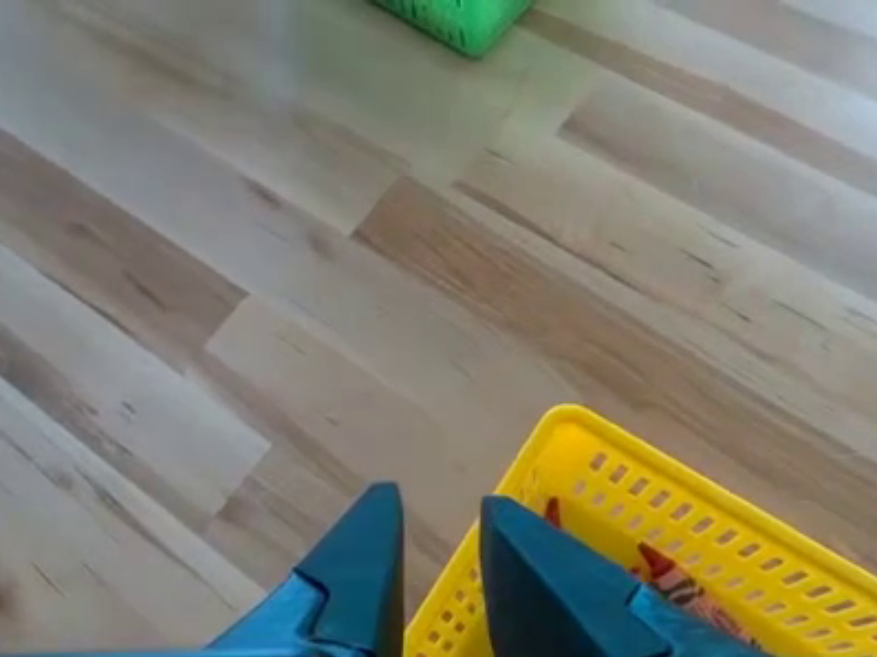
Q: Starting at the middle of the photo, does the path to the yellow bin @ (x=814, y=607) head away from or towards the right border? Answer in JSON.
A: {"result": "towards"}
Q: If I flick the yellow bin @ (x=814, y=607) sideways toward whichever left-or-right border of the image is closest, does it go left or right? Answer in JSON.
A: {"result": "right"}
